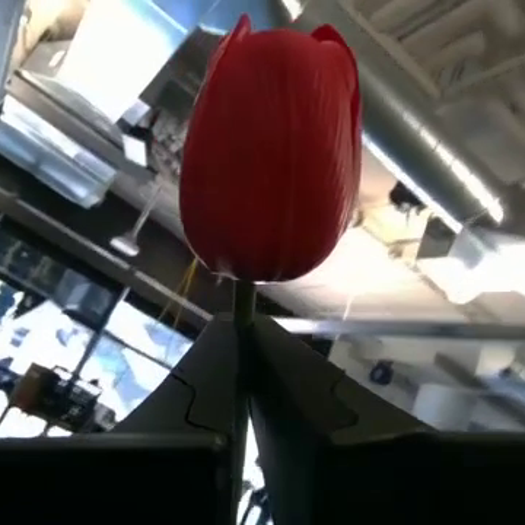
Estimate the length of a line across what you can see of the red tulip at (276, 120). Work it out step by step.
Physical span ≈ 5.0 cm
Edge pixels: (259, 280), (286, 29)
Apparent span = √((286 − 259)² + (280 − 29)²) = 252 px
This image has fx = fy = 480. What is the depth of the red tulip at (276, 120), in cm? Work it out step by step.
Depth = focal length × physical span / apparent span = 480 × 5.0 / 252 = 9.5 cm
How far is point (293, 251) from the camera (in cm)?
9.5
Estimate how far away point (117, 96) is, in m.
2.659
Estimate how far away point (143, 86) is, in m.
2.478
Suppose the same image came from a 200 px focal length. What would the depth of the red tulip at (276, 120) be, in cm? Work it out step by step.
Depth = focal length × physical span / apparent span = 200 × 5.0 / 252 = 4.0 cm
